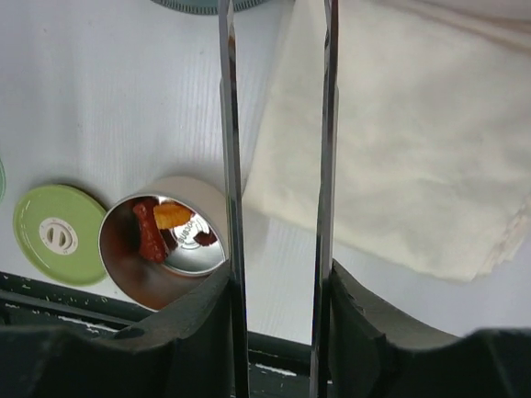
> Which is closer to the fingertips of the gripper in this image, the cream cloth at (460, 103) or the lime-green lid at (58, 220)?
cream cloth
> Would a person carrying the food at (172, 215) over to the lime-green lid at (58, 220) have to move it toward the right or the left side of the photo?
left
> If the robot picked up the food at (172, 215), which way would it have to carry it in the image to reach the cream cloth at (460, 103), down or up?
up
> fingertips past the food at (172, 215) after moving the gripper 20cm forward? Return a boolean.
True
